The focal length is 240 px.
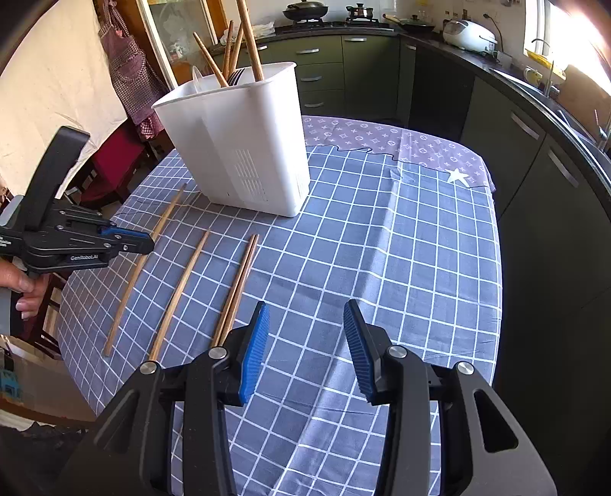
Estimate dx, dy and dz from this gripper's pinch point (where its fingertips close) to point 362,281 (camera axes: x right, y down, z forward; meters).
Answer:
(0.053, -0.009, 0.081)

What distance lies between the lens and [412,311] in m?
0.189

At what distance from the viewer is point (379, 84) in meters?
1.302

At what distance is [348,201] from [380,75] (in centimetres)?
160.0

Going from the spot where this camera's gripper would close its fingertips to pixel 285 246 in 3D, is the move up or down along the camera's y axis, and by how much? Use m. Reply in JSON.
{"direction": "up", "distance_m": 0.042}

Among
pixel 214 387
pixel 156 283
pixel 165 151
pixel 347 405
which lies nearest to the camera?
pixel 214 387

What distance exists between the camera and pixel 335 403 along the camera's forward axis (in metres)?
0.159

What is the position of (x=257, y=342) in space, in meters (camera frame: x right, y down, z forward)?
(-0.019, 0.038, 0.092)

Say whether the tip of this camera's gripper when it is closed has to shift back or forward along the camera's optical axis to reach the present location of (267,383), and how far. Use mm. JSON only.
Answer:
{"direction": "forward", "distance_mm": 45}

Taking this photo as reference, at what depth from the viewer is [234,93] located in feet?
0.450

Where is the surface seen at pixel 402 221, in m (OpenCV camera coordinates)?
(0.108, -0.033, 0.240)

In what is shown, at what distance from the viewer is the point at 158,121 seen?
3.272 feet

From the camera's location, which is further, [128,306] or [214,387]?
[128,306]

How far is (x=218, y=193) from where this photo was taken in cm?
26.9

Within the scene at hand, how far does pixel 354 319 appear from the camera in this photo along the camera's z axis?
4.12 inches

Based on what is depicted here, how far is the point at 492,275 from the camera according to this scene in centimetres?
19.0

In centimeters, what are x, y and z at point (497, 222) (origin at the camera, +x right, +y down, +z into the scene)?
(68.1, -10.3, 61.2)

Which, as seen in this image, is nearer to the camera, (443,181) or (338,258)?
(338,258)

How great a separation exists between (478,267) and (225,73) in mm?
322

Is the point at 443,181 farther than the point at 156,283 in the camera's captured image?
Yes

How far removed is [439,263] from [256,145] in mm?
204

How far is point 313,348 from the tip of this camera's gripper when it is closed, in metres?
0.073

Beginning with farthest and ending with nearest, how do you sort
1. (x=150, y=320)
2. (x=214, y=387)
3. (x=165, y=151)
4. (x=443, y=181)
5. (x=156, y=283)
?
(x=165, y=151), (x=443, y=181), (x=156, y=283), (x=150, y=320), (x=214, y=387)

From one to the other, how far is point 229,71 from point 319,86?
1570 millimetres

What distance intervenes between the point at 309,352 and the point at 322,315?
34mm

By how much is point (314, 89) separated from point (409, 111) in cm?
67.5

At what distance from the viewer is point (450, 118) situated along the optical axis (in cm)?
78.9
